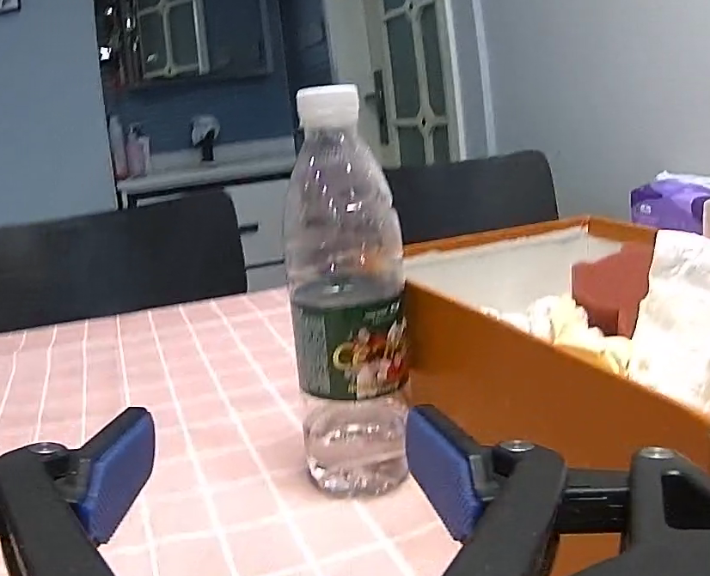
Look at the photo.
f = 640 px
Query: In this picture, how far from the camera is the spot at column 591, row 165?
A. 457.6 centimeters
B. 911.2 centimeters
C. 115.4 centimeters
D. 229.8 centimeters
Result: C. 115.4 centimeters
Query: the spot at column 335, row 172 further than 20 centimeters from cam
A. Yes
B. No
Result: A. Yes
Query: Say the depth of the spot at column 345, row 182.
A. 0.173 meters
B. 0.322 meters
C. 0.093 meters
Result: B. 0.322 meters
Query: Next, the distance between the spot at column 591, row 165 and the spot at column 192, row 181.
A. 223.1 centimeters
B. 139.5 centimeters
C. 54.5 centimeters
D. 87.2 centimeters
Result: B. 139.5 centimeters
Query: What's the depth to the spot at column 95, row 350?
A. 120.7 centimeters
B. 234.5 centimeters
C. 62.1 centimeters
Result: C. 62.1 centimeters
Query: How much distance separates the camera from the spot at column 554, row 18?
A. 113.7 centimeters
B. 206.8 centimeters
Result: A. 113.7 centimeters
